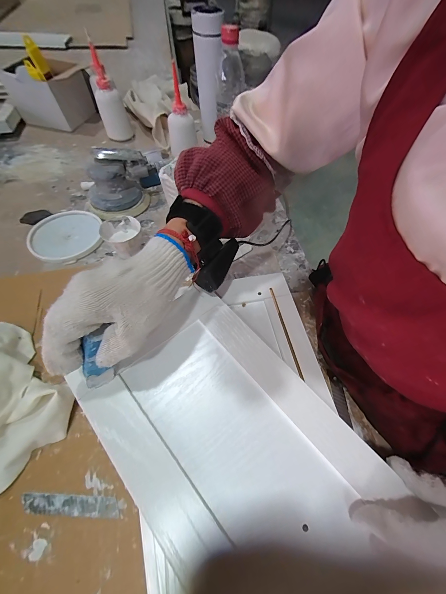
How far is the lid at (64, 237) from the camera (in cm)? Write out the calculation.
Edge pixels: (26, 239), (102, 239)
Physical span parallel to the image plane ≈ 13.6 cm
Span in the image = 102 − 26 = 76 px
Focal length ≈ 250 px
Depth = focal length × physical span ÷ span in the image = 250 × 13.6 ÷ 76 = 44.7 cm
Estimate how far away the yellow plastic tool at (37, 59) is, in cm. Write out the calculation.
Edge pixels: (23, 34), (46, 81)
Physical span parallel to the image plane ≈ 11.1 cm
Span in the image = √((46 − 23)² + (81 − 34)²) = 52 px
Depth = focal length × physical span ÷ span in the image = 250 × 11.1 ÷ 52 = 53.4 cm
